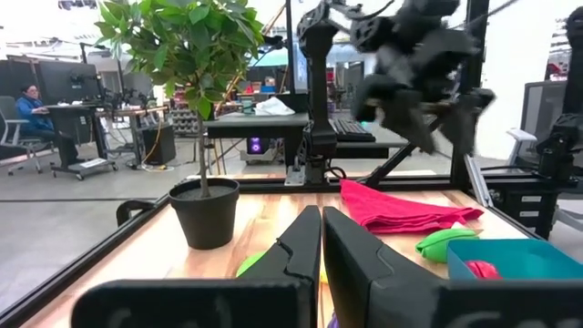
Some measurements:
[request] What is the true 3D distance from the red cloth @ x=400, y=209 to the plant pot @ x=204, y=211? Reply in plain English.
[reply] ~39.0 cm
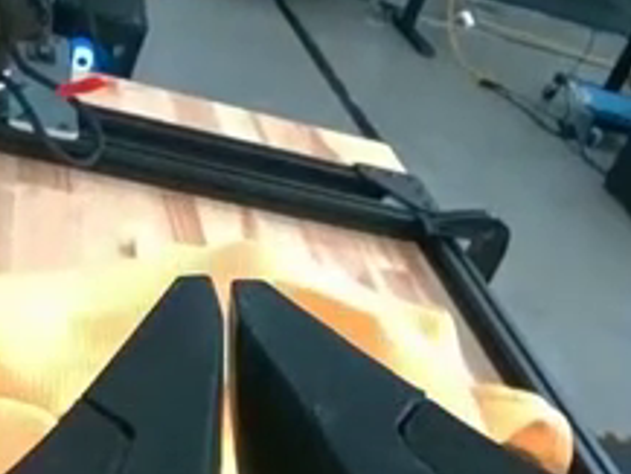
[request] What is the true 3D distance from the surface at x=236, y=126 to the cloth @ x=27, y=335? Reply in plain English.
[reply] ~39.9 cm
